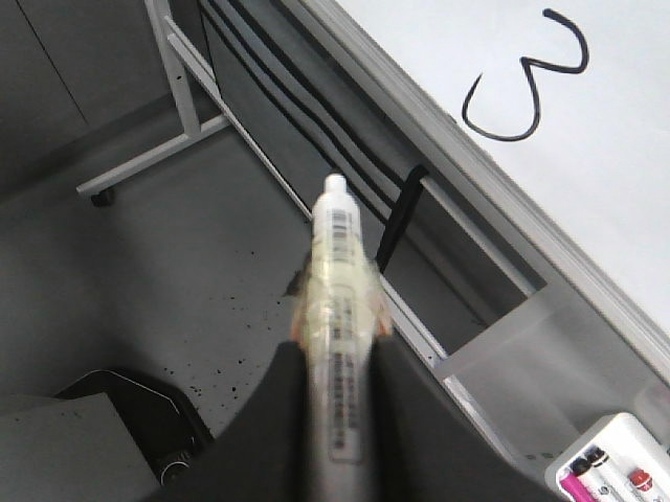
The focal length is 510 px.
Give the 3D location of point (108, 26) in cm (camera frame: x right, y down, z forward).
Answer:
(-40.8, -37.7, 91.4)

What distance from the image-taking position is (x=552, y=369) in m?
0.454

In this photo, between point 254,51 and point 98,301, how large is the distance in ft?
2.465

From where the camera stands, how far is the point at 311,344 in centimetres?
11.1

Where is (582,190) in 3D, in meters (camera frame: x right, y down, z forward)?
(0.140, -0.028, 0.298)

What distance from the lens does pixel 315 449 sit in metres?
0.090

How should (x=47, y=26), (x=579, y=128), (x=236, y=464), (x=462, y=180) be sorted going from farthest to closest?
(x=47, y=26) → (x=462, y=180) → (x=579, y=128) → (x=236, y=464)

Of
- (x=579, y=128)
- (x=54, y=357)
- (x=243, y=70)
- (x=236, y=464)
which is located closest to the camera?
(x=236, y=464)

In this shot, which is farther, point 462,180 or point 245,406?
point 462,180

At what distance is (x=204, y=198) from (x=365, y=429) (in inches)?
46.49

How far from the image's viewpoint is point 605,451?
0.400 meters

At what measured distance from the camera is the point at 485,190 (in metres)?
0.333

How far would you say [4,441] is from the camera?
567mm

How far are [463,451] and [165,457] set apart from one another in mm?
884

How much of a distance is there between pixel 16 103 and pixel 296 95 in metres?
0.691

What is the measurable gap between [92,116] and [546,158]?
1.047m

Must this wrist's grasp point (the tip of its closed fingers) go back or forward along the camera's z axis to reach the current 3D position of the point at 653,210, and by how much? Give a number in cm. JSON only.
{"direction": "forward", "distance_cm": 15.9}

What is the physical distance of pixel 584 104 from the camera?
286 mm

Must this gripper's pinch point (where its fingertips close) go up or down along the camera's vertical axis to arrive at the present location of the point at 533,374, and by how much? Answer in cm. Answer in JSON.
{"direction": "down", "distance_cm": 9.6}

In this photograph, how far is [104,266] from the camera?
3.745ft

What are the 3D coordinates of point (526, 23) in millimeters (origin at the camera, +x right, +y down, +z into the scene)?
(107, -124, 296)

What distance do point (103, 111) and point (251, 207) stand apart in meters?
0.374

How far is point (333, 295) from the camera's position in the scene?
119 millimetres

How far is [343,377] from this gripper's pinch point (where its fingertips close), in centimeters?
1.8

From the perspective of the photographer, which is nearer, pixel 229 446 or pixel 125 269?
pixel 229 446

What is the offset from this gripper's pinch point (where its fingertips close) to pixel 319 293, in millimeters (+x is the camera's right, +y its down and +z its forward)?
(-5, -19, 4)

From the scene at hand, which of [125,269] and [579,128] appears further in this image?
[125,269]
